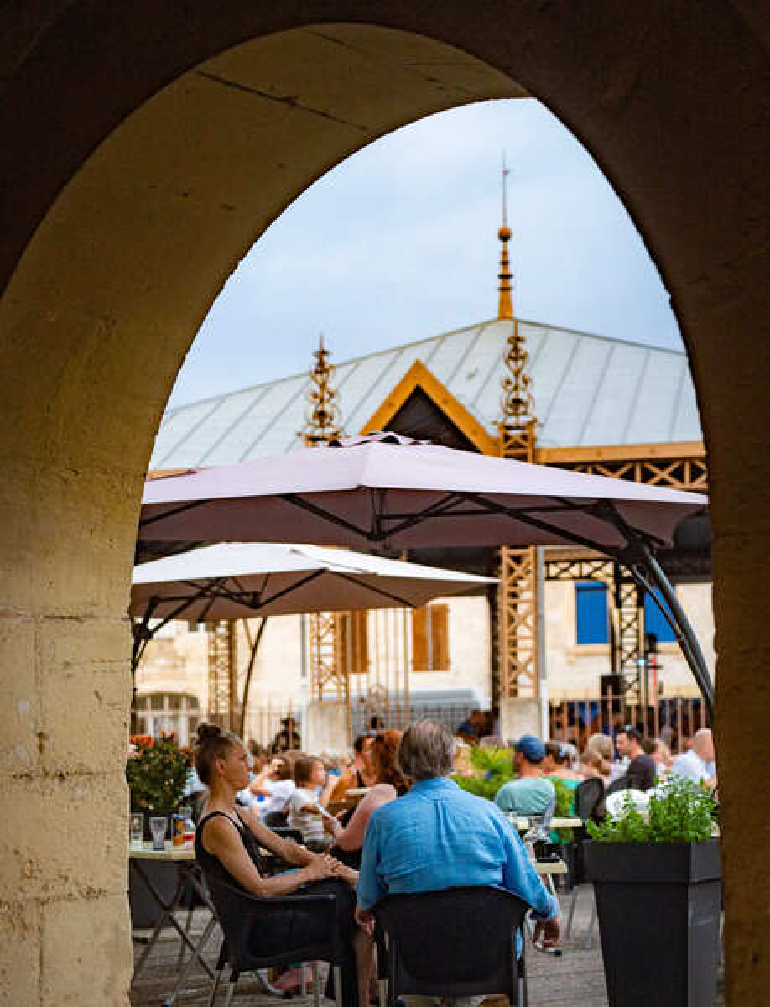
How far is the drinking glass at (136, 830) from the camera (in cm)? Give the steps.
Edge pixels: (136, 812), (136, 848)
Actual span: about 18.6 cm
Apparent span = 848 - 812 = 36 px
Focal length: about 1440 px
Distance from the camera = focal length * actual span / apparent span = 1440 * 18.6 / 36 = 744.0 cm
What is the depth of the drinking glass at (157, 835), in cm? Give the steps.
Edge pixels: (158, 816), (158, 850)
Actual span: about 16.6 cm
Apparent span = 850 - 816 = 34 px
Distance from the camera = focal length * actual span / apparent span = 1440 * 16.6 / 34 = 703.1 cm
